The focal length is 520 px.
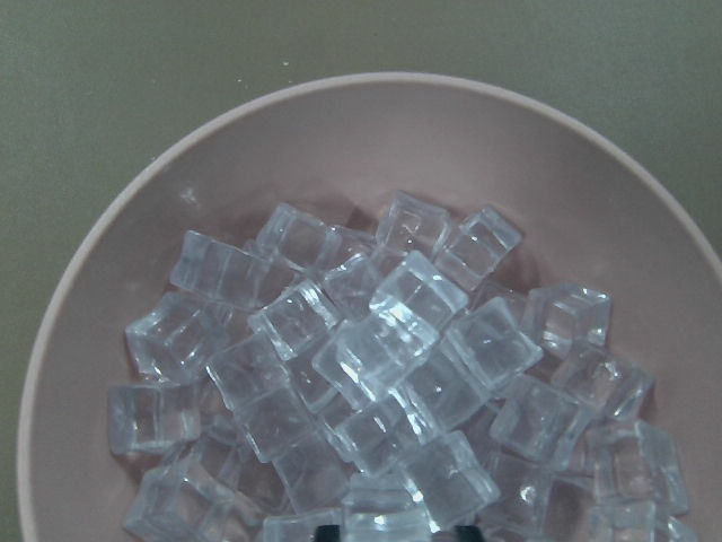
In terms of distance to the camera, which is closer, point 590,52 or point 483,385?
point 483,385

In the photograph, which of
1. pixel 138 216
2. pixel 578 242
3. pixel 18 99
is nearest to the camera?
pixel 138 216

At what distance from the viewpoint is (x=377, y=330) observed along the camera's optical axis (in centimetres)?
16.9

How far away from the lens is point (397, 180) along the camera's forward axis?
204mm

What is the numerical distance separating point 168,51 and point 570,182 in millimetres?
211

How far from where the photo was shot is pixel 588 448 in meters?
0.172

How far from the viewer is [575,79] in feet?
0.896

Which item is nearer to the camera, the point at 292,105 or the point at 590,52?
the point at 292,105

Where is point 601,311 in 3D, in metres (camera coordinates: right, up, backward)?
(0.086, -0.013, -0.187)

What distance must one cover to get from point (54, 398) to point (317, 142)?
0.363 feet

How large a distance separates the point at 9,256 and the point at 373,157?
17.9 centimetres

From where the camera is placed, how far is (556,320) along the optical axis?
186 millimetres

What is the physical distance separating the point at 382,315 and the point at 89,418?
3.67 inches

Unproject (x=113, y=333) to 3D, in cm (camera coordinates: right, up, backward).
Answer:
(-7.7, -1.8, -16.3)

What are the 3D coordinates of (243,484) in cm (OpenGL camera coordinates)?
(-3.9, -6.9, -17.3)

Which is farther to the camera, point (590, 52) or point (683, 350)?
point (590, 52)

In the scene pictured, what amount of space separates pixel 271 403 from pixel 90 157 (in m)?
0.166

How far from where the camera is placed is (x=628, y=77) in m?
0.274

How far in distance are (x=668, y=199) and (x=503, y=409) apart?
82 millimetres

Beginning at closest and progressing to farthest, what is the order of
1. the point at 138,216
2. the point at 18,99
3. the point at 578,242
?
the point at 138,216
the point at 578,242
the point at 18,99

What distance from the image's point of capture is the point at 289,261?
0.636 feet

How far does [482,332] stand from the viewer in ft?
0.567

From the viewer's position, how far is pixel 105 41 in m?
0.270
